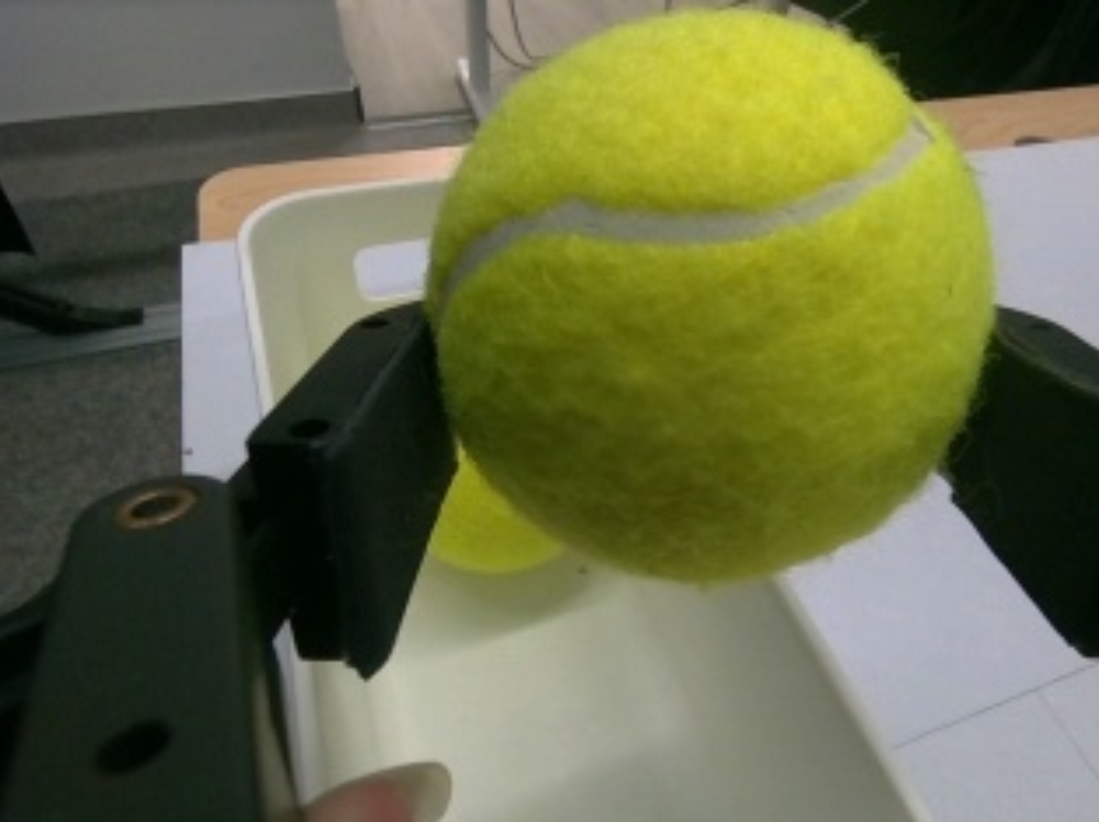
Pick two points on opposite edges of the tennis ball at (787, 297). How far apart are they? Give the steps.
Actual size ≈ 5.4 cm
Endpoints: (428, 297), (992, 297)
Size in the image = 992 − 428 = 564 px
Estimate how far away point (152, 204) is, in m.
1.444
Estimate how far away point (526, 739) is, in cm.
22.1
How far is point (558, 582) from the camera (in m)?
0.257
